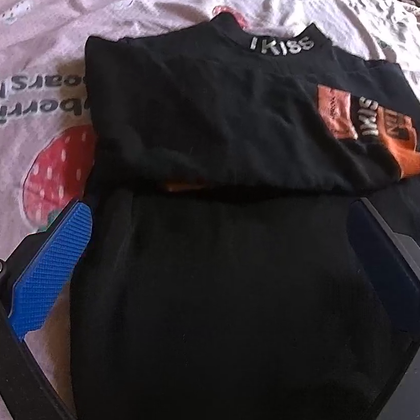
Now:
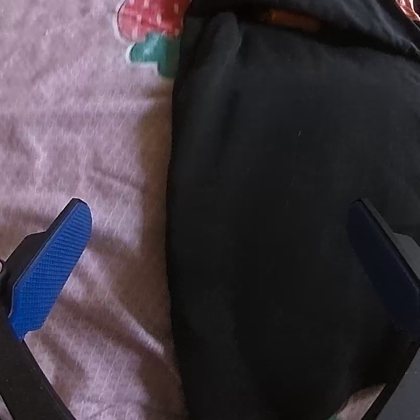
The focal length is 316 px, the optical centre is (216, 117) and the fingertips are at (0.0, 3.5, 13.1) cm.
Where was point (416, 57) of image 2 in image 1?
[342, 192]
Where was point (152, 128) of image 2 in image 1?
[56, 322]
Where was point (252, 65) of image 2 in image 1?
[144, 257]
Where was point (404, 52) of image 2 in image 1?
[327, 191]
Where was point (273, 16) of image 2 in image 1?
[170, 189]
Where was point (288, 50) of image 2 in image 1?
[185, 226]
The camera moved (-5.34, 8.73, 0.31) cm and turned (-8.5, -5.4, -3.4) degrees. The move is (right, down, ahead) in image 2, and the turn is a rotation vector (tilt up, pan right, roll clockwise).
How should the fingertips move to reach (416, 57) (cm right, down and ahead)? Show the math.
In image 1: (342, 192)
Lens distortion: too large to triangulate
Depth ≈ 23.8 cm
Right of the camera ≈ 17.9 cm
Down from the camera ≈ -5.3 cm
From the fingertips = (right, down, depth) - fingertips = (17.9, -5.3, 23.8) - (0.0, 3.5, 13.1) = (17.9, -8.8, 10.7) cm
Between the fingers? no
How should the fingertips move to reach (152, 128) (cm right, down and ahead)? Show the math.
In image 1: (56, 322)
Lens distortion: too large to triangulate
Depth ≈ 16.0 cm
Right of the camera = (x - centre x) × depth / focal length = (152 - 216) × 16.0 / 316 = -3.2 cm
Down from the camera = (y - centre y) × depth / focal length = (128 - 117) × 16.0 / 316 = 0.6 cm
From the fingertips = (right, down, depth) - fingertips = (-3.2, 0.6, 16.0) - (0.0, 3.5, 13.1) = (-3.2, -2.9, 2.9) cm
Between the fingers? no
